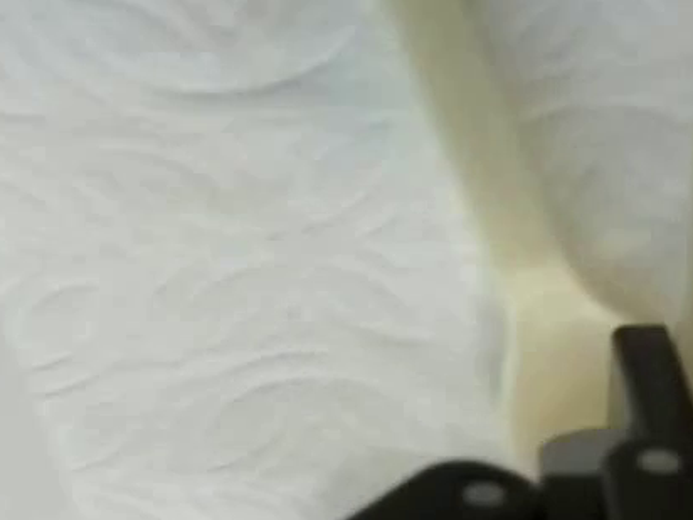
Prompt: distance from camera to pixel [597, 78] (meters)? Digits only.
Response: 0.176

Prompt: how far away is pixel [446, 426] from the camera in this shot
[meters] Digits only.
Response: 0.223

Prompt: More than 0.4 m between the camera and pixel [503, 127]?
Response: No.

Prompt: Any idea how far pixel [503, 127] is from pixel [263, 238] (meters)? Digits only.
Response: 0.043

